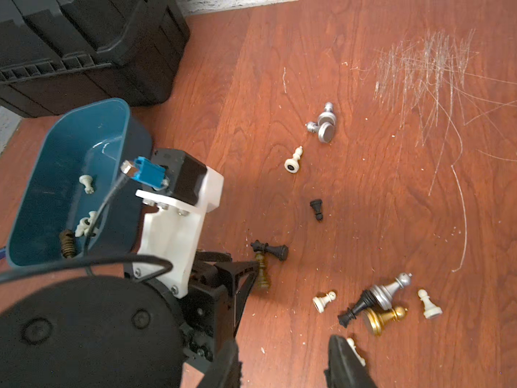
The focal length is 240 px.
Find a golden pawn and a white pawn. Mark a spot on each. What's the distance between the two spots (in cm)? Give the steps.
Golden pawn: pixel (263, 281), depth ≈ 28.4 cm
White pawn: pixel (433, 310), depth ≈ 22.7 cm
Offset across the image ≈ 16.4 cm
Depth offset = 28.4 − 22.7 = 5.7 cm
Distance = √(offset across the image² + depth offset²) = √(16.4² + 5.7²) = 17.4 cm
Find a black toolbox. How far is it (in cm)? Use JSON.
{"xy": [48, 56], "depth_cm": 37.1}
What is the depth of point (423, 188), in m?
0.280
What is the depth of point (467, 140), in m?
0.287
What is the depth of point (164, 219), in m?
0.165
